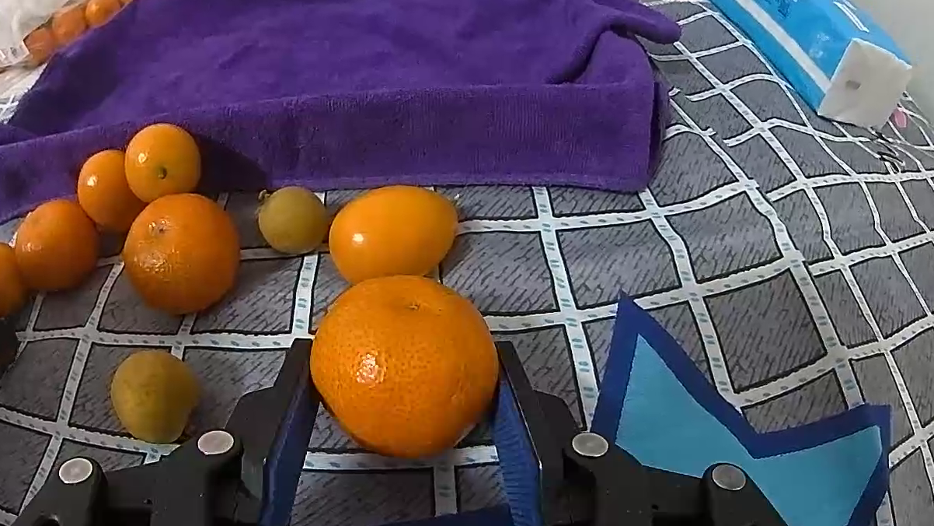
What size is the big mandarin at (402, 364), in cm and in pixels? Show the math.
Real span ≈ 3.8 cm
Edge pixels: (342, 425), (466, 300)
Span in the image = √((466 − 342)² + (425 − 300)²) = 176 px
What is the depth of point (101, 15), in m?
0.38
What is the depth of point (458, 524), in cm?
9.8
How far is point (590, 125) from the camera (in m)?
0.16
